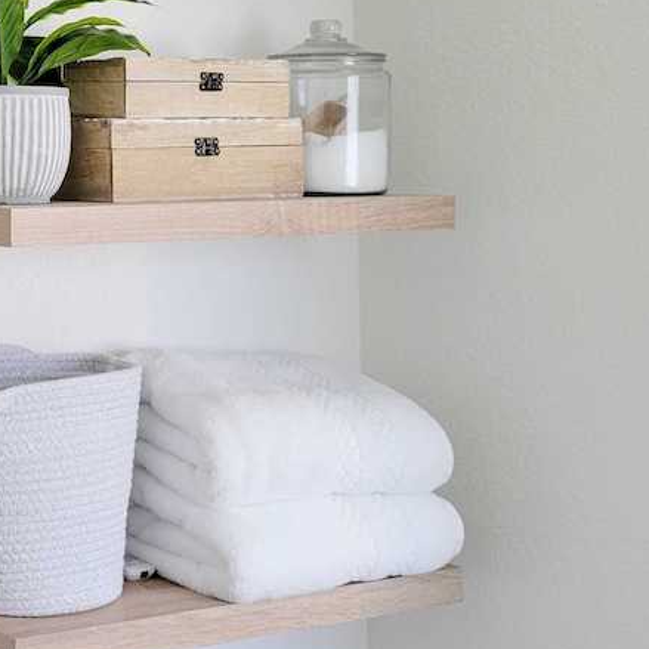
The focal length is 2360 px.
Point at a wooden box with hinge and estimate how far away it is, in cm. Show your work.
Location: (184, 160)
Opposite edges: (68, 163), (300, 155)
Size in pixels = √((300 − 68)² + (163 − 155)²) = 232 px
Physical size ≈ 22.1 cm
Depth = focal length × physical size ÷ size in pixels = 2360 × 22.1 ÷ 232 = 224.8 cm
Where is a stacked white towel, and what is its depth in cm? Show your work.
Location: (281, 478)
Opposite edges: (136, 448), (459, 516)
Size in pixels = √((459 − 136)² + (516 − 448)²) = 330 px
Physical size ≈ 31.3 cm
Depth = focal length × physical size ÷ size in pixels = 2360 × 31.3 ÷ 330 = 223.8 cm
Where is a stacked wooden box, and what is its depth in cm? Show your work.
Location: (182, 132)
Opposite edges: (74, 129), (300, 132)
Size in pixels = √((300 − 74)² + (132 − 129)²) = 226 px
Physical size ≈ 21.6 cm
Depth = focal length × physical size ÷ size in pixels = 2360 × 21.6 ÷ 226 = 225.6 cm
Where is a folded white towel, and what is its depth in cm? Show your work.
Location: (280, 427)
Opposite edges: (141, 410), (454, 456)
Size in pixels = √((454 − 141)² + (456 − 410)²) = 316 px
Physical size ≈ 30.1 cm
Depth = focal length × physical size ÷ size in pixels = 2360 × 30.1 ÷ 316 = 224.8 cm
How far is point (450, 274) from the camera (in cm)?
246.2
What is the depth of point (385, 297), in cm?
254.4
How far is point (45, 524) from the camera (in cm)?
211.5
